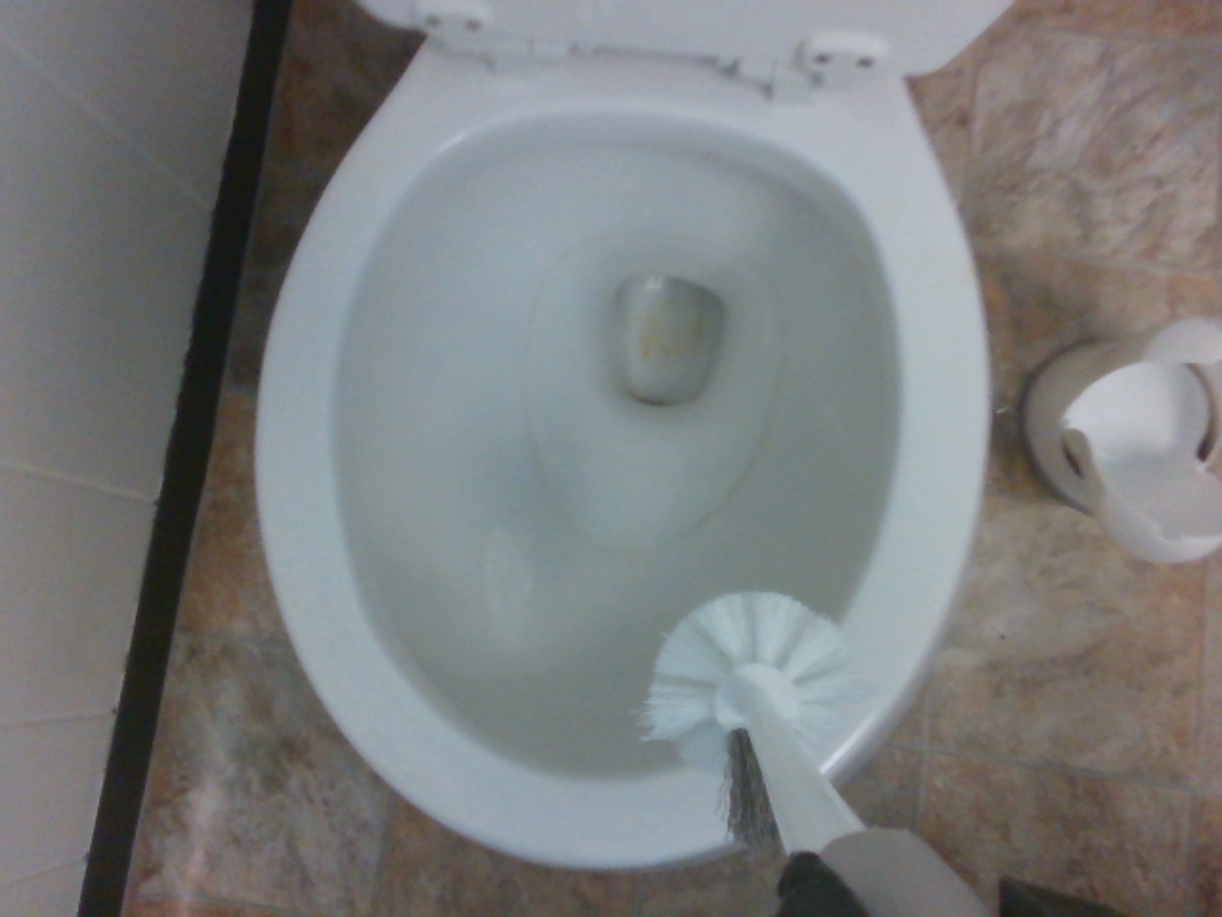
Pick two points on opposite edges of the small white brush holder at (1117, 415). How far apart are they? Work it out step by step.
Real size ≈ 13.8 cm
Edge pixels: (1121, 342), (1121, 545)
Apparent size = 545 - 342 = 203 px
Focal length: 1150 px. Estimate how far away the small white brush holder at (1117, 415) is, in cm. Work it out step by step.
Distance = focal length · real size / apparent size = 1150 · 13.8 / 203 = 78.2 cm
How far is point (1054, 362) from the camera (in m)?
0.91
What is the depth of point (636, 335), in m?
0.83
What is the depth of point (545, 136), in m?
0.56
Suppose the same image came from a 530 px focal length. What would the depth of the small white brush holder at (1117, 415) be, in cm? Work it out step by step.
Distance = focal length · real size / apparent size = 530 · 13.8 / 203 = 36.0 cm
